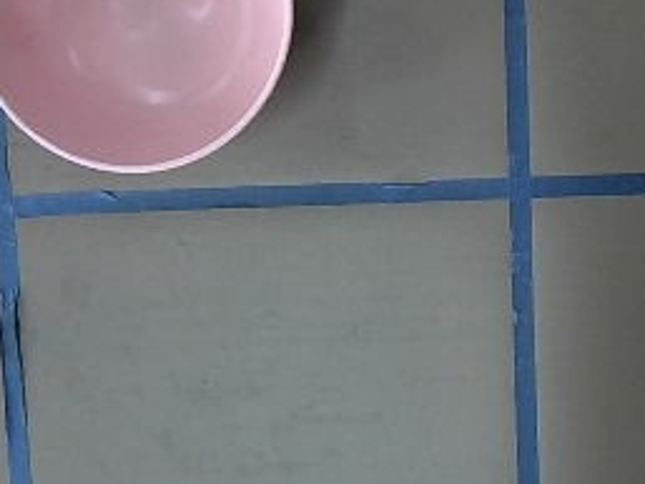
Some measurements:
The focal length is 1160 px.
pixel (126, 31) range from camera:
21.3 inches
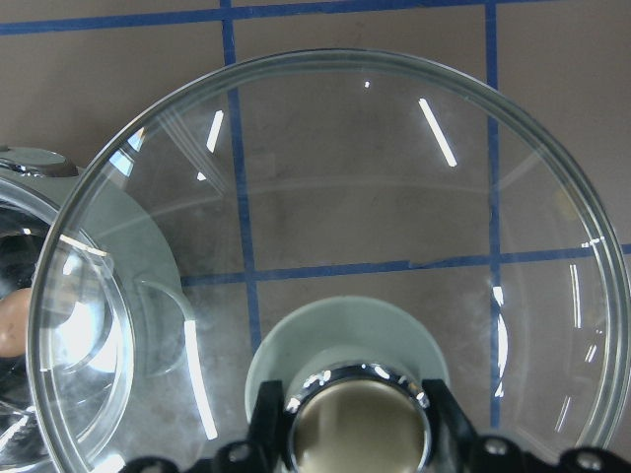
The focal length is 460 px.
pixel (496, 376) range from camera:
17.8 inches
